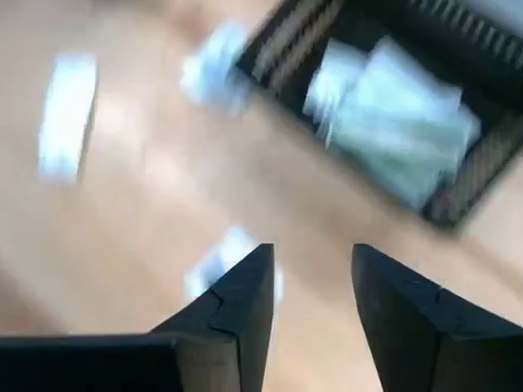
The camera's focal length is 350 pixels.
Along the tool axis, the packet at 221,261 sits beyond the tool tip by 4.5 in.
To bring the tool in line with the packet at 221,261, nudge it left.
